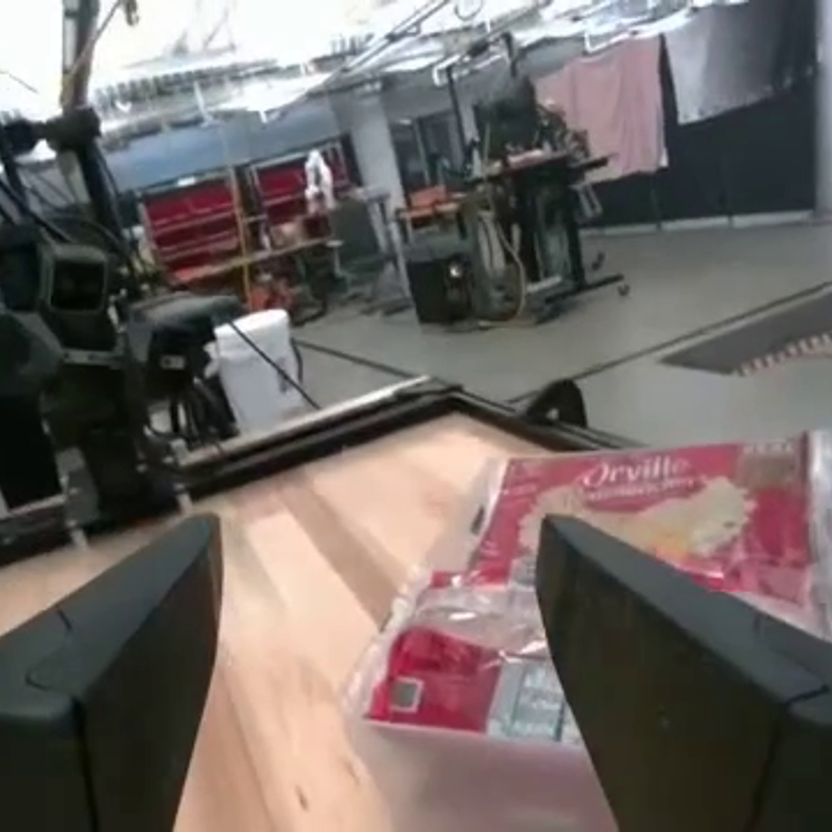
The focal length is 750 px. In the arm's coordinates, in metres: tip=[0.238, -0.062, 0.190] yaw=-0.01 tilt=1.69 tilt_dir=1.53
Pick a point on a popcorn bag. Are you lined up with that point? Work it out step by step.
Popcorn bag: pixel (468, 738)
Where the gripper would land if lowered vertically: below the picture
Error right in the picture: about 0.008 m
Error up in the picture: about 0.133 m
Picture right, in the arm's axes = (cos(yaw), sin(yaw)) = (cos(-0.01), sin(-0.01)) = (1.000, -0.010)
Picture up, in the arm's axes = (-sin(yaw), cos(yaw)) = (0.010, 1.000)
Move = error right * picture right + error up * picture up = 0.008 * (1.000, -0.010) + 0.133 * (0.010, 1.000) = (0.009, 0.133) m
Target = tip + move = (0.238, -0.062) + (0.009, 0.133) = (0.247, 0.071) m
Distance to move = sqrt(0.009^2 + 0.133^2) = 0.133 m
Lined up (within 0.02 m)? 0.133 >= 0.02, so no
